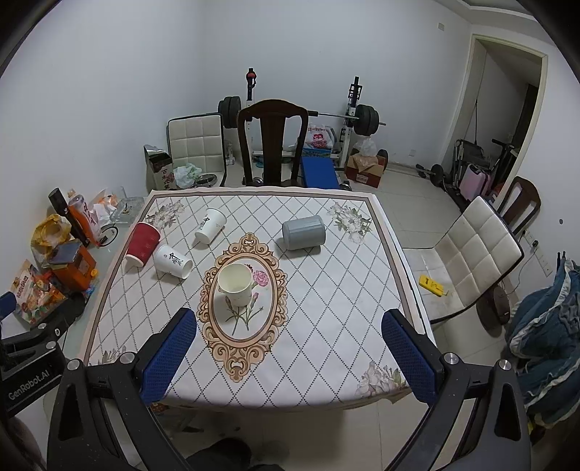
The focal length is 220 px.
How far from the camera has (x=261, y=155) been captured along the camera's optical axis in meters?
2.334

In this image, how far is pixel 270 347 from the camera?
1.429 feet

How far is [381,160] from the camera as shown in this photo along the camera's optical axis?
2.088 m

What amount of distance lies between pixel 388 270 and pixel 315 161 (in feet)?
5.141

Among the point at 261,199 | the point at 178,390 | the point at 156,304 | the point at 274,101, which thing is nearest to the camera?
the point at 178,390

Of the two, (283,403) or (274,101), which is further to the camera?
(274,101)

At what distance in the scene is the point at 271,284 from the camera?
1.771 feet

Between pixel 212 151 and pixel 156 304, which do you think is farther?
pixel 212 151

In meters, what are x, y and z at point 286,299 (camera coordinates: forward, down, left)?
(0.515, 0.126, 0.003)

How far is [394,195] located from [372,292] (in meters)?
1.977

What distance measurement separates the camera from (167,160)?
105.7 centimetres

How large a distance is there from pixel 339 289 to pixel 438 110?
2.799m

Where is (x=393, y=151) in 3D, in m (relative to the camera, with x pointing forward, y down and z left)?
(2.403, -1.188, -1.321)

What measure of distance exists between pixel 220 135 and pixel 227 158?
1.127 m

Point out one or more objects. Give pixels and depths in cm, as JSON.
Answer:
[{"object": "worktop", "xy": [326, 297], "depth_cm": 52.5}, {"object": "cream quilted chair", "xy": [196, 143], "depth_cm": 130.8}, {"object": "dark wooden high-backed chair", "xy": [273, 141], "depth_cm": 124.1}]

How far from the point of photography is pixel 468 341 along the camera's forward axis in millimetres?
1067

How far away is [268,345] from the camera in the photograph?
44.0 cm

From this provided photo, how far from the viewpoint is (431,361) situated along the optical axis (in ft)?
0.218
